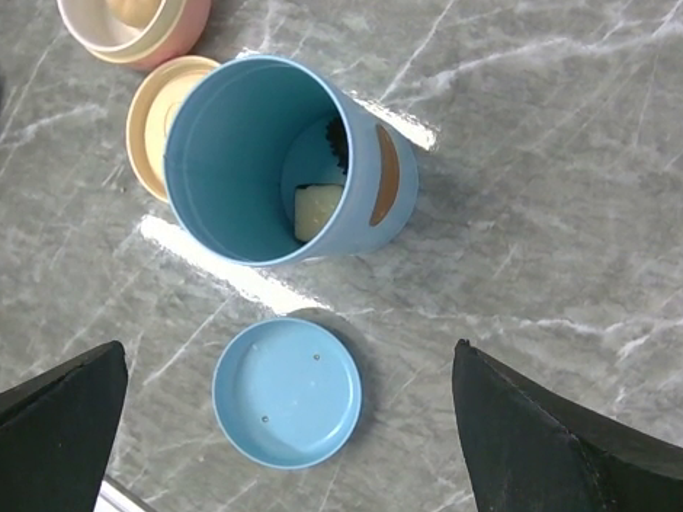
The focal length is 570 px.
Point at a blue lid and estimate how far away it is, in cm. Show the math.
Pixel: (287, 378)
Endpoints: (287, 319), (287, 469)
Span in pixels = 469 − 319 = 150 px
Actual span ≈ 11.2 cm
Distance from the camera = focal length × actual span / span in pixels = 570 × 11.2 / 150 = 42.6 cm
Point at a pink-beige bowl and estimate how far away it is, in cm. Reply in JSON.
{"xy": [176, 26], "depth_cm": 42.3}
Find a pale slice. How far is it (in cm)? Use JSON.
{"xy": [316, 201], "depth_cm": 40.7}
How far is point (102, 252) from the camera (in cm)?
51.9
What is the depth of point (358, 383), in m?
0.417
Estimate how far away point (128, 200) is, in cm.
50.2
